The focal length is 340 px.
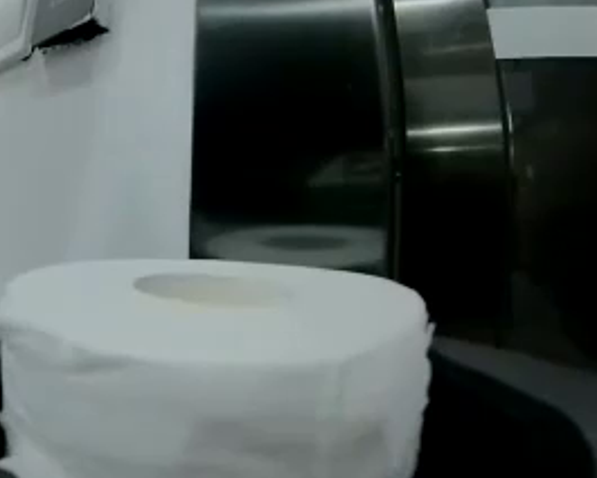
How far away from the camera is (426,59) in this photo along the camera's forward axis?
0.959ft

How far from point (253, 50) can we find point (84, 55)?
180mm

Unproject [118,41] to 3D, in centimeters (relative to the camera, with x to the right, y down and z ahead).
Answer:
(-12.2, -13.7, 18.8)

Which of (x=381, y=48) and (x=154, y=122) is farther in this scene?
(x=154, y=122)

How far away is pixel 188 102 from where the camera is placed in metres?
0.18

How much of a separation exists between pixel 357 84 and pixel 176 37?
0.14m

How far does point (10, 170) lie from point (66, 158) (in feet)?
0.29

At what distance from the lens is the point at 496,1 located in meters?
0.28

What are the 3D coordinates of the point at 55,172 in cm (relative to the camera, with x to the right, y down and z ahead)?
(-18.7, -4.6, 21.6)

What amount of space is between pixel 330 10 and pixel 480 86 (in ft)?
0.80

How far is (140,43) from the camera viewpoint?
18.4 centimetres

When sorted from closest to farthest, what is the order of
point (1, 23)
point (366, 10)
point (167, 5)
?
1. point (366, 10)
2. point (167, 5)
3. point (1, 23)

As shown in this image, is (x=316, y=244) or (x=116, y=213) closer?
(x=316, y=244)

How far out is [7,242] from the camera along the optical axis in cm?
24.0

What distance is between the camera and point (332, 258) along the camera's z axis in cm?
11.8

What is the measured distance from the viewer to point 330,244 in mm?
118

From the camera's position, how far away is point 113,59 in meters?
0.19

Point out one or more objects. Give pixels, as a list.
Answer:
- roll [208, 472]
